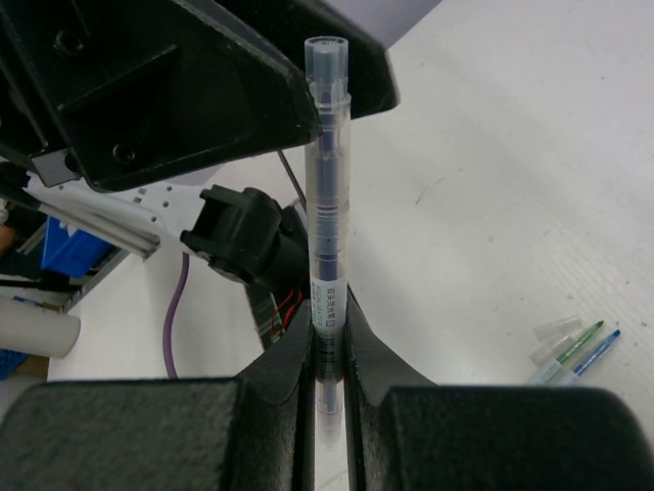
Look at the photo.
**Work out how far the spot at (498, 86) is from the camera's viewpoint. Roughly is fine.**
Roughly 45 centimeters from the viewpoint.

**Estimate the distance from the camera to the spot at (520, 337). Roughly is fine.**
I'd estimate 33 centimeters.

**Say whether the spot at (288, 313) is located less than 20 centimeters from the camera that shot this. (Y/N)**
N

